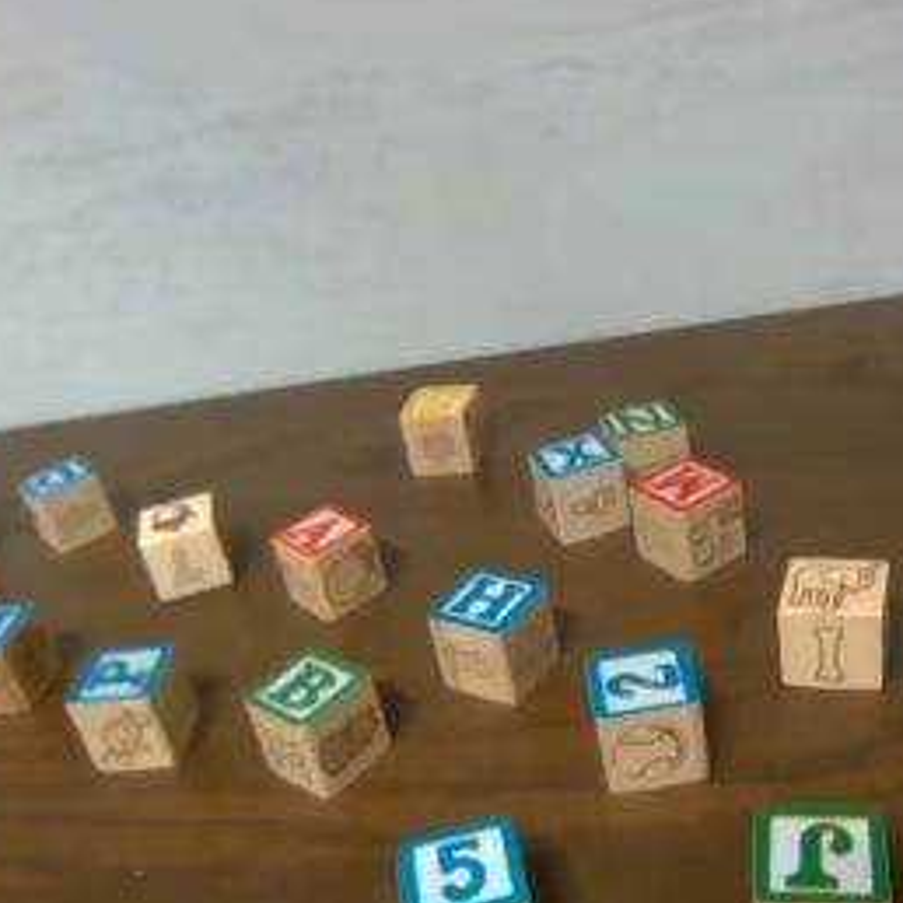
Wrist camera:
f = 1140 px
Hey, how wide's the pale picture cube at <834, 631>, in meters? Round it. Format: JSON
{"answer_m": 0.03}
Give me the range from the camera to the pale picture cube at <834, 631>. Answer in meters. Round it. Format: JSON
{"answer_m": 0.34}
